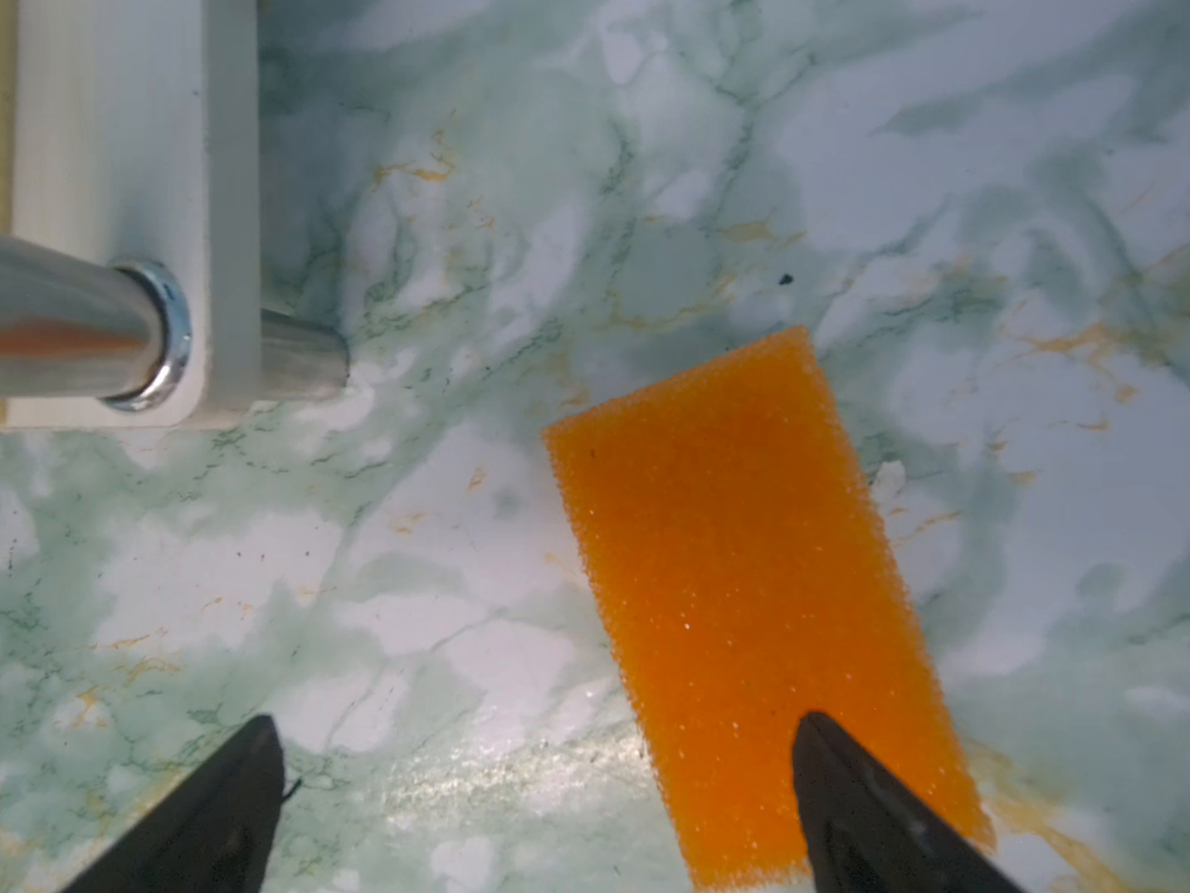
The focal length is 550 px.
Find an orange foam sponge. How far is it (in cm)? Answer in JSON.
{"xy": [759, 621], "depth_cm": 13.1}
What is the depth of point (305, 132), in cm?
18.4
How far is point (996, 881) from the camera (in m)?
0.06
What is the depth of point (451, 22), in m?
0.17
